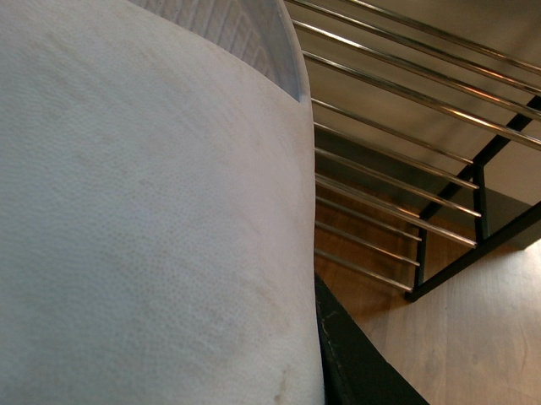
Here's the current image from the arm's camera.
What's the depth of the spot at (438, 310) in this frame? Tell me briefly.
Approximately 67.3 cm.
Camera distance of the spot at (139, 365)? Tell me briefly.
Depth: 5.6 cm.
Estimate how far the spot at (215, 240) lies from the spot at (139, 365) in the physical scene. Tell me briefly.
Looks like 2.4 cm.
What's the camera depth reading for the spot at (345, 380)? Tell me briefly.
Somewhere near 6.0 cm.
